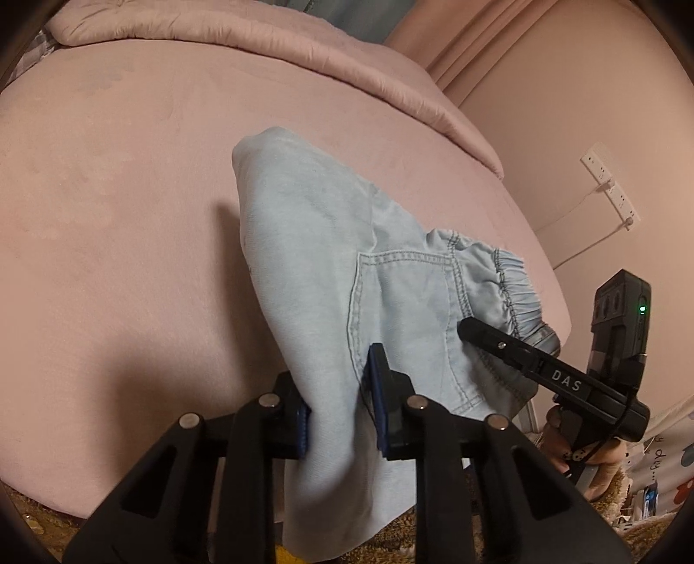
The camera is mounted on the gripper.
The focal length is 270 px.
The z-distance from the camera to the spot at (134, 309) is 11 centimetres.
How much farther the spot at (496, 127) is than the spot at (254, 412) from the camera: 95 centimetres.
When the spot at (417, 123) and the spot at (567, 277) are compared by distance to the camera, the closer is the spot at (417, 123).
As the crow flies, the spot at (254, 412) to the spot at (496, 127) is 150 centimetres.
When the spot at (188, 338) and the spot at (459, 431) are compared by distance to the camera, the closer is the spot at (459, 431).
